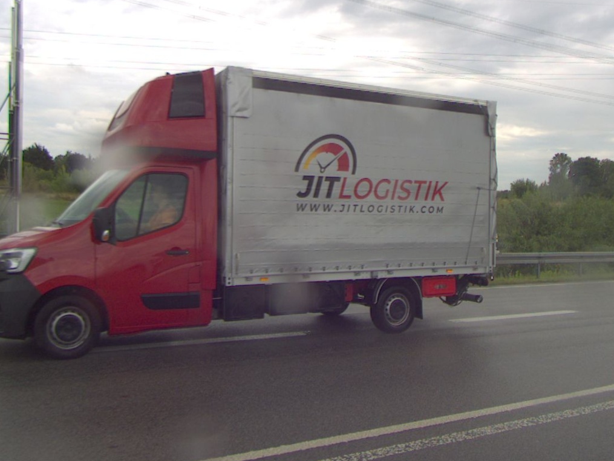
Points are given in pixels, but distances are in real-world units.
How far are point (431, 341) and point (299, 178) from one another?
2.58 m

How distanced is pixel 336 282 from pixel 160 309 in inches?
88.5

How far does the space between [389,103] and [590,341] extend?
13.0 ft

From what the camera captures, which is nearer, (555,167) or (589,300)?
(555,167)

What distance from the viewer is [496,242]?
9.03 meters

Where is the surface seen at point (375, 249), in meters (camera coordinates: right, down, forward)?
(0.92, 0.24, 7.94)

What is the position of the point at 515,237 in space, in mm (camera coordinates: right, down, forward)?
(3239, 107, 9247)

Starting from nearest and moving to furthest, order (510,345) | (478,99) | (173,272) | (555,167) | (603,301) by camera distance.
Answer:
1. (173,272)
2. (510,345)
3. (478,99)
4. (555,167)
5. (603,301)

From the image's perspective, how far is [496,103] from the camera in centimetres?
893

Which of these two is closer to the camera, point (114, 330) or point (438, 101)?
point (114, 330)

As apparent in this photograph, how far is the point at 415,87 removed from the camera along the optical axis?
8.07m

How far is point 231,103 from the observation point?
28.9 ft

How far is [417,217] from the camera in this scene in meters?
8.32

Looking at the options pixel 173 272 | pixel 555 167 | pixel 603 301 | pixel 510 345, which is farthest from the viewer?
pixel 603 301

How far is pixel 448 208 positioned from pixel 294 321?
2.76 metres

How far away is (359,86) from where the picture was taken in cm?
777

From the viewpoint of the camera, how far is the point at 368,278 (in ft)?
26.7

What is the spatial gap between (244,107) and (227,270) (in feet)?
6.85

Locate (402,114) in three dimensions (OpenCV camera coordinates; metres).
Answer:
(1.32, -1.53, 8.16)

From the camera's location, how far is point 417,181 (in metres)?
8.20

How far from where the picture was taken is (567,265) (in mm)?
19143

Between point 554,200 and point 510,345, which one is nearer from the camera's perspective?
point 510,345

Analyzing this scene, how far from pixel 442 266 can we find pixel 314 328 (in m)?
2.15
